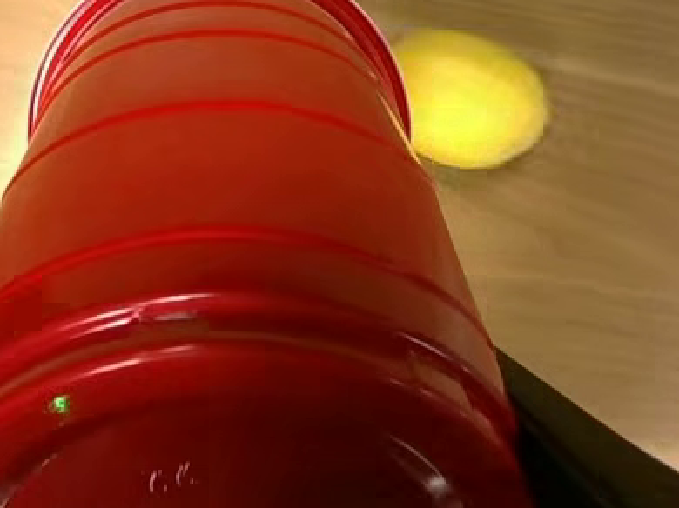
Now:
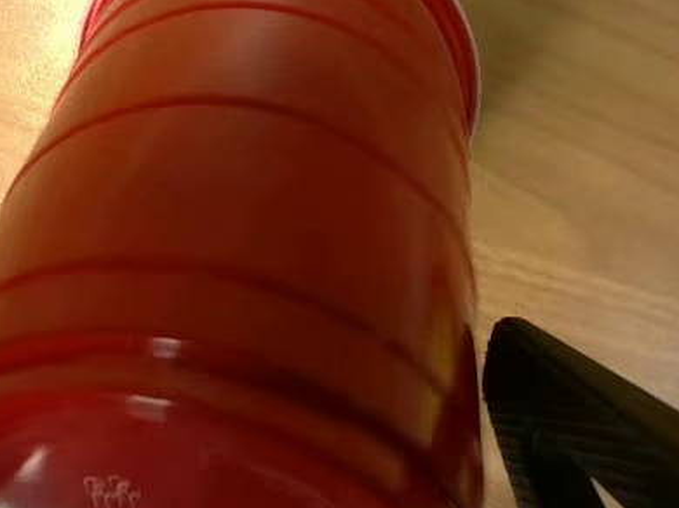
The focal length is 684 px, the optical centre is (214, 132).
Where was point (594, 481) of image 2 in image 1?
on the gripper
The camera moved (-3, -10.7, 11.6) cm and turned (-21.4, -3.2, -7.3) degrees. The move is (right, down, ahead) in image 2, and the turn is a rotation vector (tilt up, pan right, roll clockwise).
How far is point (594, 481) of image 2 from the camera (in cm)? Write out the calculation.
Same point in image 1: it moves with the camera, so can't triangulate
Estimated depth ≈ 7.1 cm
